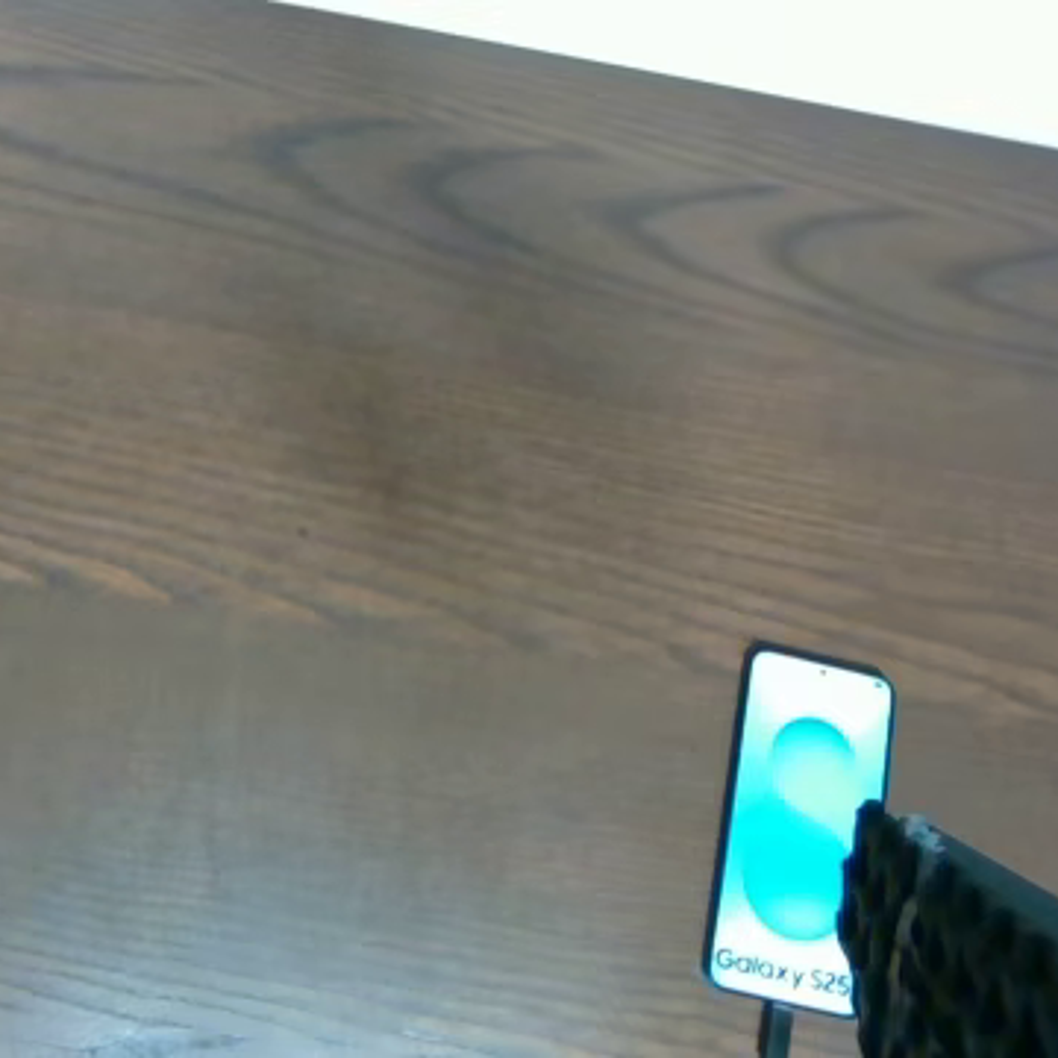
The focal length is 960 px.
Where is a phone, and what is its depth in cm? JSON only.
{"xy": [809, 765], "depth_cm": 45.3}
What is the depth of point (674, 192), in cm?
54.3
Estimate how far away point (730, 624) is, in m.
0.477
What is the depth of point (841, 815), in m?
0.449
